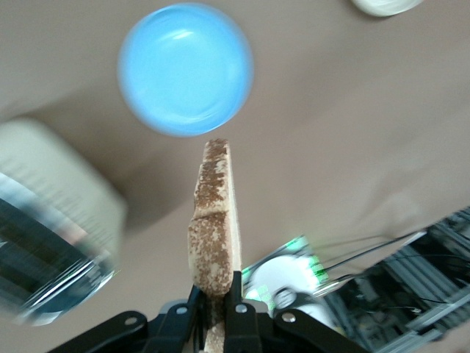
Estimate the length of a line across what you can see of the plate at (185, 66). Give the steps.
True size ≈ 22.7 cm
Opposite edges: (125, 100), (245, 39)
Size in the image = sqrt((245 - 125)^2 + (100 - 39)^2) = 135 px
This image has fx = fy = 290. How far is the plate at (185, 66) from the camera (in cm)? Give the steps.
Distance = focal length * true size / size in the image = 290 * 22.7 / 135 = 48.8 cm
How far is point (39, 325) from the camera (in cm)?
63.0
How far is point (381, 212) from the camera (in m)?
0.74
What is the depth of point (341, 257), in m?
0.78
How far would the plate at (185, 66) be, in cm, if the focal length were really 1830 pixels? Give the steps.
Distance = focal length * true size / size in the image = 1830 * 22.7 / 135 = 307.7 cm
